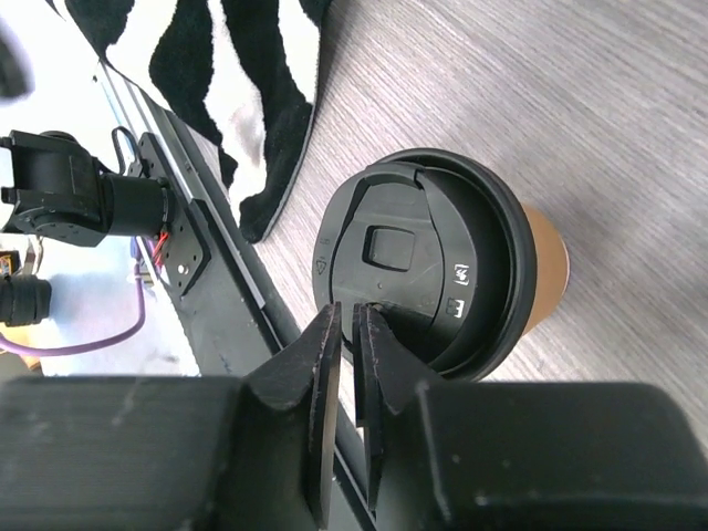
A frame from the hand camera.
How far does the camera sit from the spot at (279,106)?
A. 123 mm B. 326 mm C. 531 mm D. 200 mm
B
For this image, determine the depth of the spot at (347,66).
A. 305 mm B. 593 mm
A
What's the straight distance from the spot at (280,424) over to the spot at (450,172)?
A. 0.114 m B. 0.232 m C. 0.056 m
A
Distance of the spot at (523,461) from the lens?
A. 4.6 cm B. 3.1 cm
B
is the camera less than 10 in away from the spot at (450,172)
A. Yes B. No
A
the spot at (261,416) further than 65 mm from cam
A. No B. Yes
A
